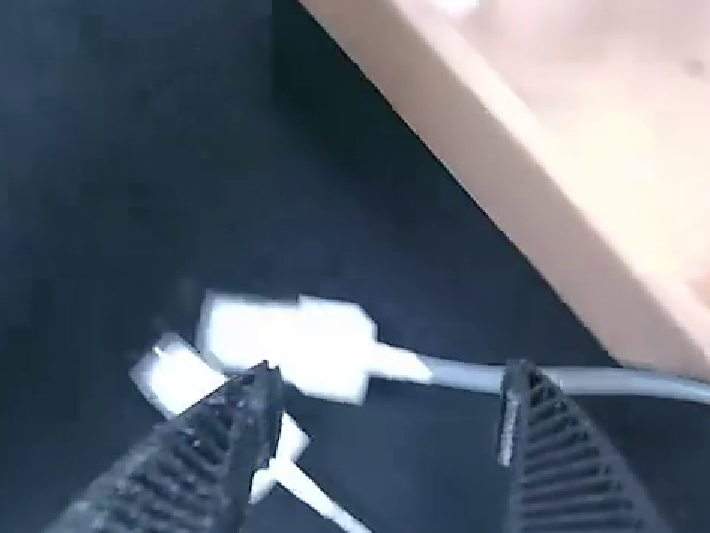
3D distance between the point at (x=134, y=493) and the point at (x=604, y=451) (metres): 0.069
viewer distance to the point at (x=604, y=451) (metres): 0.102
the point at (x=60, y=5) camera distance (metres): 0.187
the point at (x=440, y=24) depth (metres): 0.146
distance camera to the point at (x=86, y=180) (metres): 0.184
